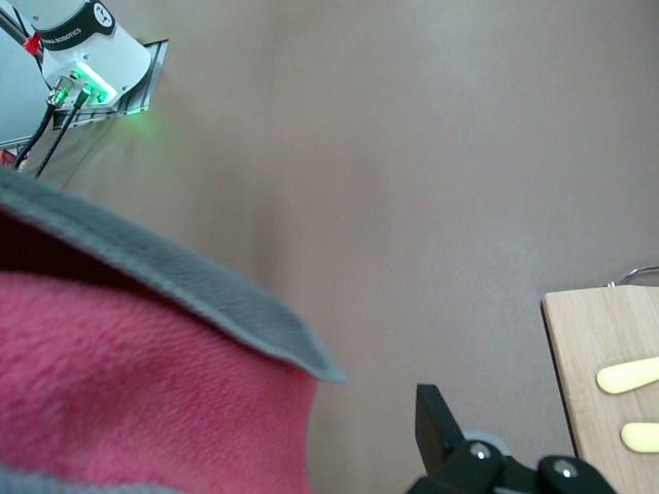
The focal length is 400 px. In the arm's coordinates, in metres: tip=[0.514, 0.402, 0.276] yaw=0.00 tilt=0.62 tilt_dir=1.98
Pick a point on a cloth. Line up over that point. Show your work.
Cloth: at (134, 371)
Where the gripper would land: (393, 419)
Offset right in the picture ≈ -0.033 m
Offset up in the picture ≈ 0.001 m
Picture right, in the arm's axes = (cos(yaw), sin(yaw)) = (cos(0.00), sin(0.00)) = (1.000, 0.000)
Picture up, in the arm's axes = (-sin(yaw), cos(yaw)) = (0.000, 1.000)
Move = offset right × picture right + offset up × picture up = -0.033 × (1.000, 0.000) + 0.001 × (0.000, 1.000) = (-0.033, 0.001) m
Target = tip + move = (0.514, 0.402) + (-0.033, 0.001) = (0.481, 0.403) m
Distance to move = √((-0.033)² + 0.001²) = 0.033 m
Already lined up (within 0.02 m)? 0.033 ≥ 0.02, so no
